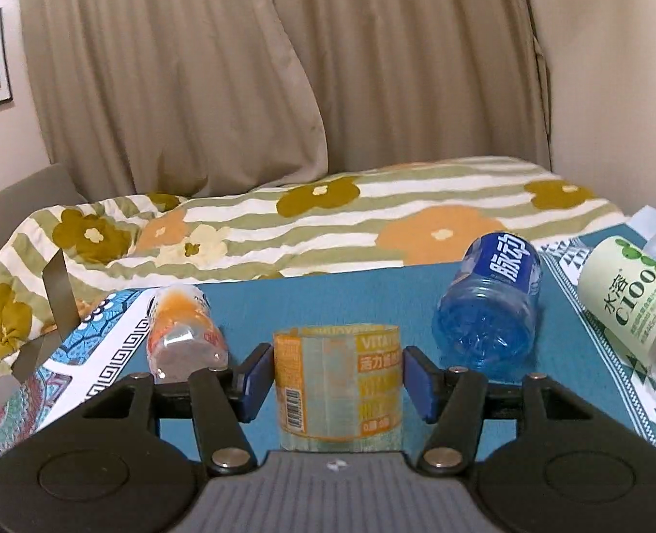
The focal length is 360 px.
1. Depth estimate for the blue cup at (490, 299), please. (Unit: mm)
The blue cup at (490, 299) sits about 184 mm away.
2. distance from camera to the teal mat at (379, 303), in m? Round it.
Roughly 0.30 m.
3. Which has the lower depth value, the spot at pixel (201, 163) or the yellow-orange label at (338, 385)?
The nearer one is the yellow-orange label at (338, 385).
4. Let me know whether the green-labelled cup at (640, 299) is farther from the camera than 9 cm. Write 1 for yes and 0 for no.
1
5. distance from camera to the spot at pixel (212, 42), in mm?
It's about 1123 mm away.
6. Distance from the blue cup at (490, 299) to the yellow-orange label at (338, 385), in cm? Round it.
About 11 cm, straight-line.
